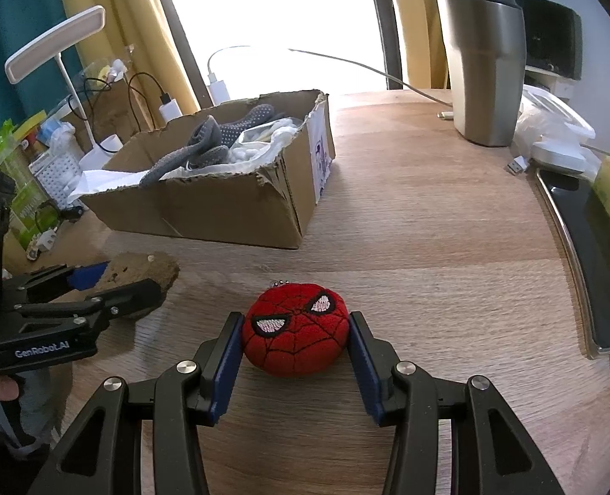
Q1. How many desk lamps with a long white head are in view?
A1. There is one white desk lamp.

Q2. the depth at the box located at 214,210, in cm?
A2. 15.5 centimetres

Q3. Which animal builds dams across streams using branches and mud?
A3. Beavers build dams out of branches and mud.

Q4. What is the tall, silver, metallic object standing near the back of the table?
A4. It looks like a stainless steel tumbler or similar metal container.

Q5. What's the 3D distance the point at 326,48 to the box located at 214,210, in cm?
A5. 119.4 centimetres

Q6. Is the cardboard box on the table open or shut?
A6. The cardboard box is open at the top.

